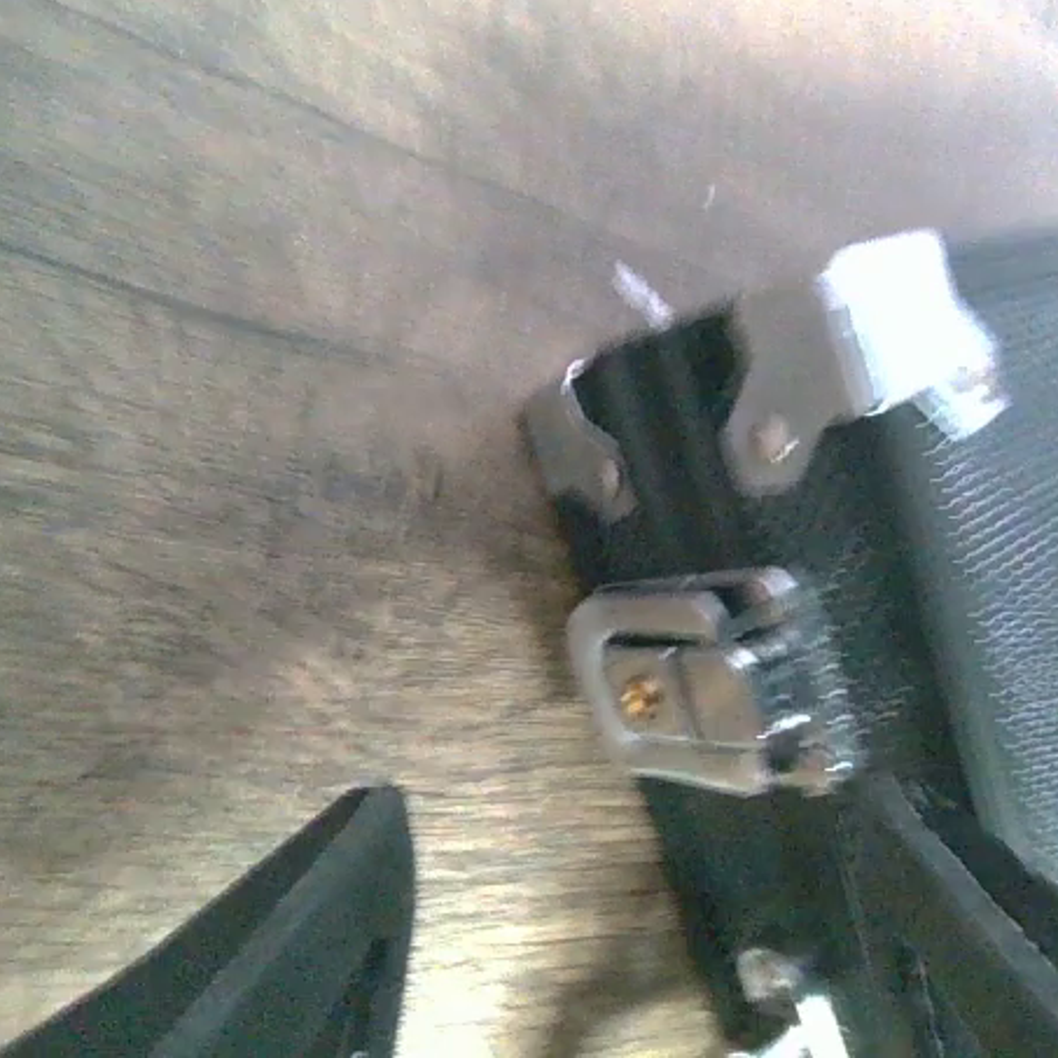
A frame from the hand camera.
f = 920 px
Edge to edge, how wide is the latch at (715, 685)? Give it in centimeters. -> In reality, the latch at (715, 685) is 2.6 centimeters wide.
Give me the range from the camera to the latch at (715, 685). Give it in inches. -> The latch at (715, 685) sits 4.0 inches from the camera.
